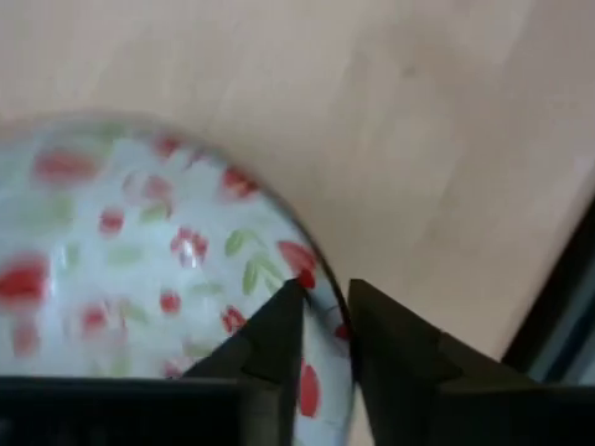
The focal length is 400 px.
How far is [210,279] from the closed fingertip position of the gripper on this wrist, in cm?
3.4

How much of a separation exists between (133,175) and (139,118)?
0.036 meters

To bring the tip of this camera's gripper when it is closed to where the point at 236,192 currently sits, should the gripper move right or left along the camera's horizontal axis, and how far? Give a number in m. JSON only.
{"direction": "left", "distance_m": 0.021}

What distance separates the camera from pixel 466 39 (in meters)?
0.137

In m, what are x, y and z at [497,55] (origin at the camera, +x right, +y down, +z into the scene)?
(0.067, -0.056, 0.138)

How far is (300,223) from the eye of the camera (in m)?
0.146

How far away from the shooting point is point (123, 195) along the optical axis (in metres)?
0.118

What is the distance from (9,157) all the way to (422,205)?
0.135 m

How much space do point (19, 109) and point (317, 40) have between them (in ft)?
0.363

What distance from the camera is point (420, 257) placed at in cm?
15.0

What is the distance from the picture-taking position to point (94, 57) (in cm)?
13.8

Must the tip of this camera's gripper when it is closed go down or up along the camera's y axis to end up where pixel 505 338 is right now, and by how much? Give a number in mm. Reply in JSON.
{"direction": "down", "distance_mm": 24}

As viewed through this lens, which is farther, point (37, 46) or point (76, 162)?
point (37, 46)

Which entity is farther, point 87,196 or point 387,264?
point 387,264

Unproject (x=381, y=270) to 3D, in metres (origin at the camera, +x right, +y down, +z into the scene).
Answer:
(0.031, 0.018, 0.151)

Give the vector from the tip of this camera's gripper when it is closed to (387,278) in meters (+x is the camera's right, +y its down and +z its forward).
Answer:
(0.029, 0.000, 0.041)

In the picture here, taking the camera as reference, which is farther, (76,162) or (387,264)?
(387,264)

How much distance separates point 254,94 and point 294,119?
0.016 metres

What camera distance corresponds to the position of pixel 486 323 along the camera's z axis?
0.155 metres

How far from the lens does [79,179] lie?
0.117 metres

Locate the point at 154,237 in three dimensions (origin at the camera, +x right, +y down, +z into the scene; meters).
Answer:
(-0.044, 0.004, 0.121)

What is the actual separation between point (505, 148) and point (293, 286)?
0.318ft

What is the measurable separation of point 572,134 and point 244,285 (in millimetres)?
123

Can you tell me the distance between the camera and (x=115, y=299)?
4.97 inches

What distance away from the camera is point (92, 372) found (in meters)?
0.127
